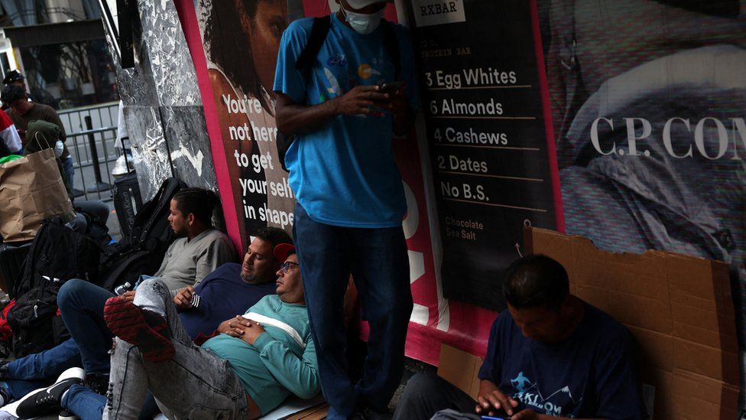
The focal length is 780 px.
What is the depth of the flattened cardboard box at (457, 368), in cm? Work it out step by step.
Opposite edges: (441, 344), (476, 398)
Real span ≈ 30.5 cm
Span in the image = sqrt((476 - 441)^2 + (398 - 344)^2) = 64 px
Depth = focal length * real span / span in the image = 780 * 30.5 / 64 = 371.7 cm
